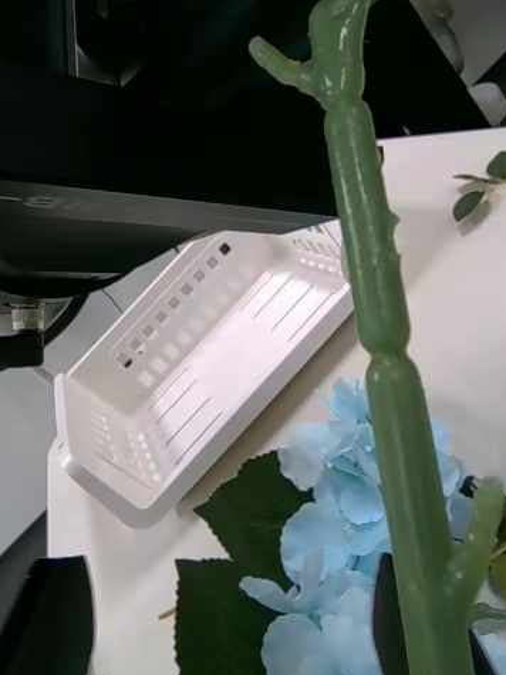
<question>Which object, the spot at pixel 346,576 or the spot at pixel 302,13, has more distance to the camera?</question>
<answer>spot at pixel 346,576</answer>
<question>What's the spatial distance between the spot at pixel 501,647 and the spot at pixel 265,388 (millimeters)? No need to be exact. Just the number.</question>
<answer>309</answer>
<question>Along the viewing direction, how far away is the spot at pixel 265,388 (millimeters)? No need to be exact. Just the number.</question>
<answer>537</answer>
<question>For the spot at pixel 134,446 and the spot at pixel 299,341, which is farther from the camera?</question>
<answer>spot at pixel 134,446</answer>
